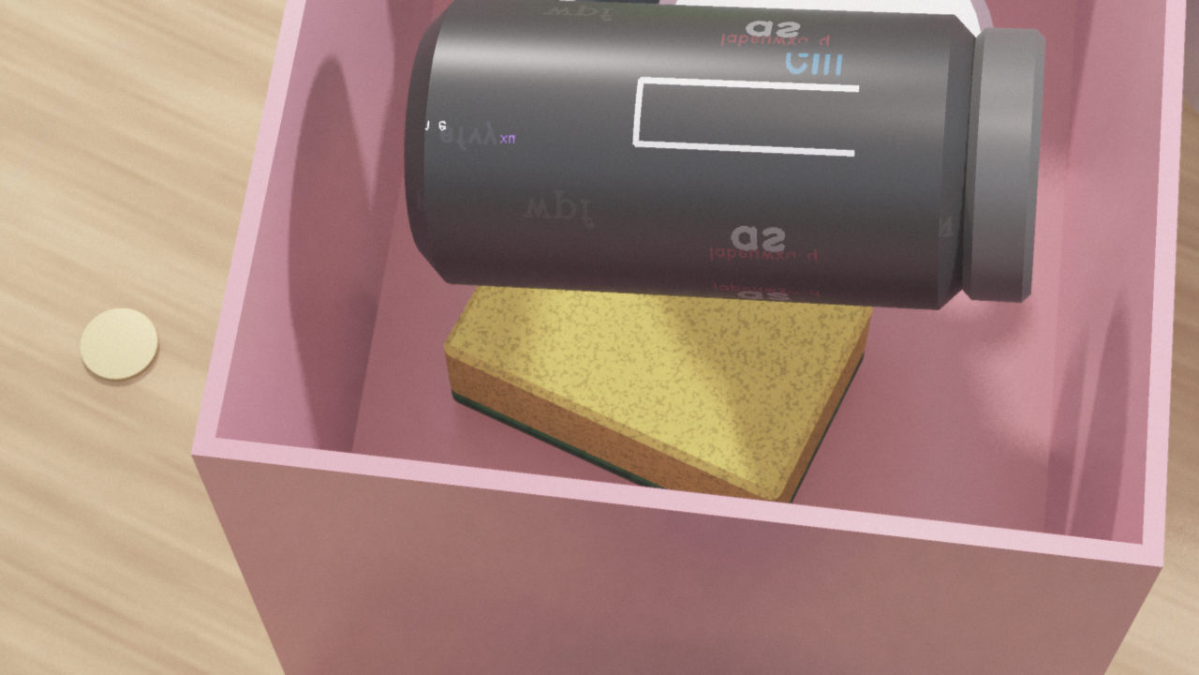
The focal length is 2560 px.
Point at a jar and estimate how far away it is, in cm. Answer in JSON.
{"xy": [725, 152], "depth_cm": 54.4}
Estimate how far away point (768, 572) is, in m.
0.55
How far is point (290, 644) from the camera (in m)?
0.64
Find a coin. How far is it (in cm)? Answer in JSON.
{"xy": [119, 344], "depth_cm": 72.6}
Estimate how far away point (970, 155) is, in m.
0.54
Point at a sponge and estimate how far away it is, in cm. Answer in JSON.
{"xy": [662, 382], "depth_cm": 67.5}
